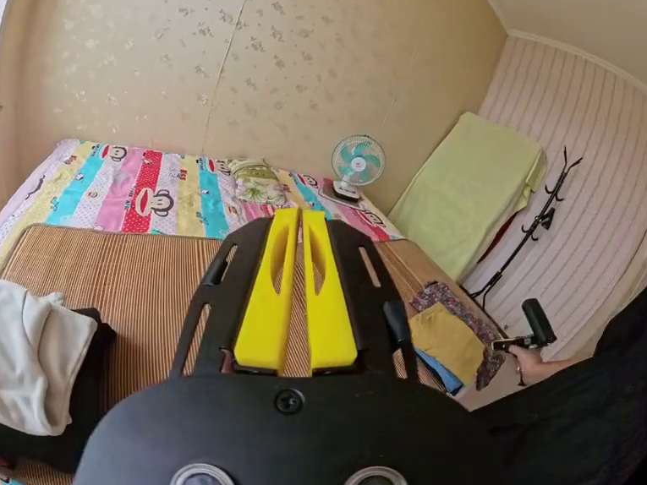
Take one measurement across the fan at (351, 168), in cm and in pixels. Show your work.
Real size ≈ 35.6 cm
Opposite edges: (333, 168), (382, 168)
Size in the image = 382 - 333 = 49 px
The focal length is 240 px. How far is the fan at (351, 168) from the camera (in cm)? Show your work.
Distance from the camera = focal length * real size / size in the image = 240 * 35.6 / 49 = 174.4 cm
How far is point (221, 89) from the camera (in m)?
1.275
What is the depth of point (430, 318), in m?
0.861
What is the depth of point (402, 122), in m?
1.854
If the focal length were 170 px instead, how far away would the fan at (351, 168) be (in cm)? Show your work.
Distance from the camera = focal length * real size / size in the image = 170 * 35.6 / 49 = 123.5 cm
